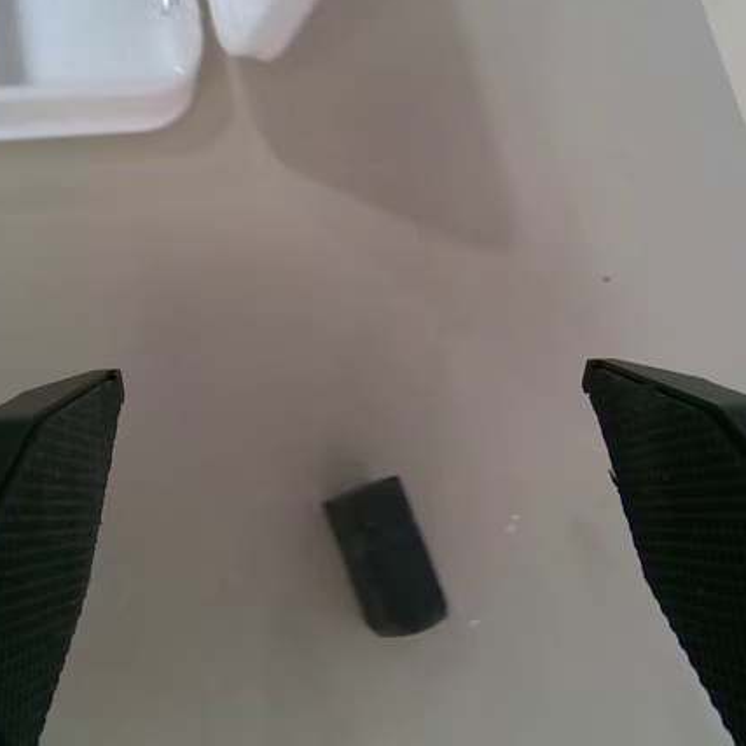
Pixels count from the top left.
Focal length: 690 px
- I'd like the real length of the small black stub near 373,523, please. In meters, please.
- I'd guess 0.029 meters.
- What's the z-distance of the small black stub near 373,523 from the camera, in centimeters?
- 14.0 centimeters from the camera.
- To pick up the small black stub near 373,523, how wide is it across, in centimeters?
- 1.6 centimeters
